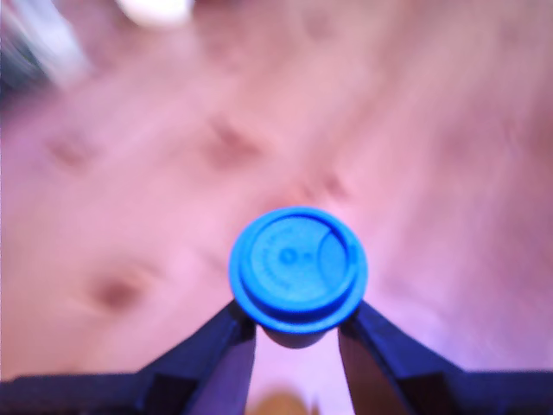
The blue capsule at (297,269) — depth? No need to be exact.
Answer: 9 cm.
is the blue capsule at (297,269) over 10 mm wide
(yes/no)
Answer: Yes.
